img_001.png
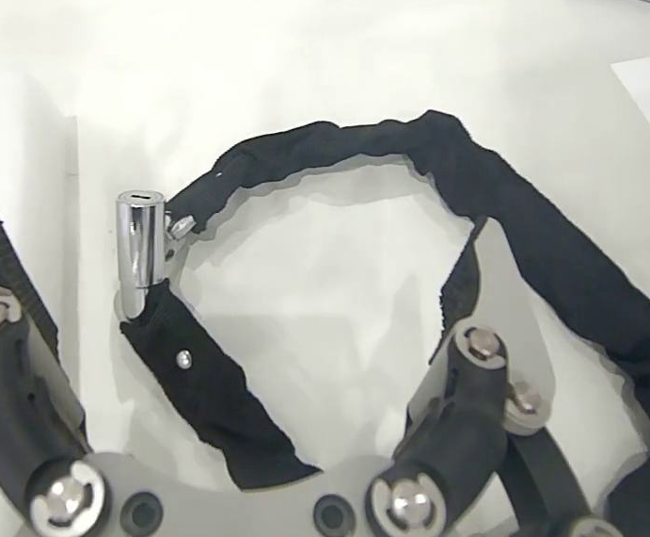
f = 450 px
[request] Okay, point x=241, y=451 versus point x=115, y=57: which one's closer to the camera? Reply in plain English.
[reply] Of point x=241, y=451 and point x=115, y=57, the camera is closer to point x=241, y=451.
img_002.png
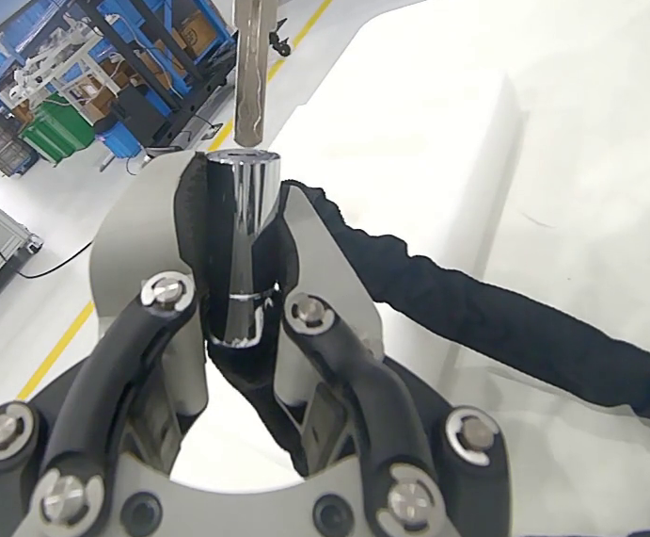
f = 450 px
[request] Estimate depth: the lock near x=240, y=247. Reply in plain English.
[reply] The lock near x=240, y=247 has a depth from the camera of 11.8 cm.
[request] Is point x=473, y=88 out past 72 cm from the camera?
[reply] nope
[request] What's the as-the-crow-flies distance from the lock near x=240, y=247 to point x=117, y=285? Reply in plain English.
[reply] The vector from the lock near x=240, y=247 to point x=117, y=285 has a length of 3.4 cm.
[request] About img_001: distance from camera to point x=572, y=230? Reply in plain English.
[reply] The distance between the lens and point x=572, y=230 is 20.3 cm.
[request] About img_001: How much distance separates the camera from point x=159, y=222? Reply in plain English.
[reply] The z-distance from the camera to point x=159, y=222 is 16.5 cm.
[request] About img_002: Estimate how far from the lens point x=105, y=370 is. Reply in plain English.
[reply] Looking through the camera, point x=105, y=370 is about 8.0 cm away.
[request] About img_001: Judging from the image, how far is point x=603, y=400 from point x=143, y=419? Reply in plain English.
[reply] A straight line from point x=603, y=400 to point x=143, y=419 would be 19.0 cm long.
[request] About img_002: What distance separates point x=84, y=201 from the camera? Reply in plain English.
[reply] From the lens, point x=84, y=201 is about 271.5 cm away.
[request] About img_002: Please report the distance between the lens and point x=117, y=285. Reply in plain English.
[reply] From the lens, point x=117, y=285 is about 9.8 cm away.
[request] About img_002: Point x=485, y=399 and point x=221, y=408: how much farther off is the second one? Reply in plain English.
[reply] The front-to-back separation from point x=485, y=399 back to point x=221, y=408 is 7.0 cm.
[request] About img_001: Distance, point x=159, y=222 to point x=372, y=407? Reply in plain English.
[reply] A straight line from point x=159, y=222 to point x=372, y=407 would be 11.3 cm long.
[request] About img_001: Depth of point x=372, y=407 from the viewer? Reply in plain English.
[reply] Relative to the camera, point x=372, y=407 sits at a depth of 19.6 cm.
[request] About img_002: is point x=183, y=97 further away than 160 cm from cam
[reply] yep
